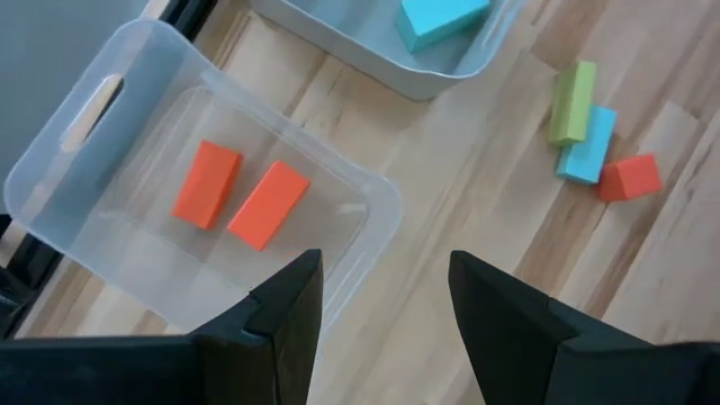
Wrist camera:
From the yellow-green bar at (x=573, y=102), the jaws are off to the left as seen in the photo.
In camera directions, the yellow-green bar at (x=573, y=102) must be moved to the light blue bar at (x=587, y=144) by 2.0 centimeters right, 3.0 centimeters down and 1.4 centimeters forward.
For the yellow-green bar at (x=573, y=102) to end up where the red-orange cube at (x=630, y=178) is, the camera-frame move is 4.5 centimeters right, 5.8 centimeters down and 0.1 centimeters forward.
